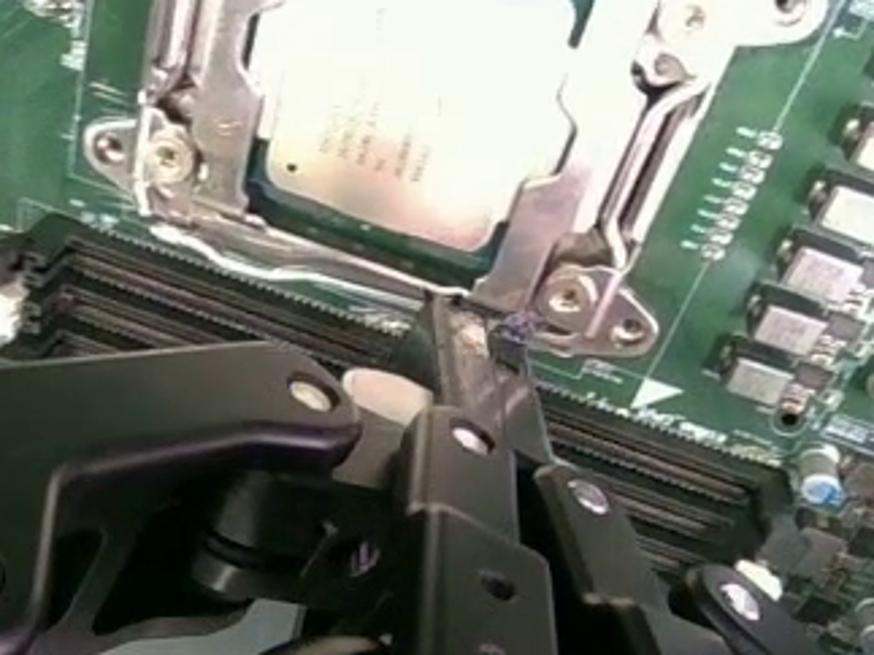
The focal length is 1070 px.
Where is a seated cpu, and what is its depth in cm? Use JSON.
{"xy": [420, 87], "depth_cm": 15.9}
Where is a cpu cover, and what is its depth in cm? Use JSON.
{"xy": [583, 239], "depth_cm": 17.0}
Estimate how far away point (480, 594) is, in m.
0.090
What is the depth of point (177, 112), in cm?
17.3
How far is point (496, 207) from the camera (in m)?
0.168
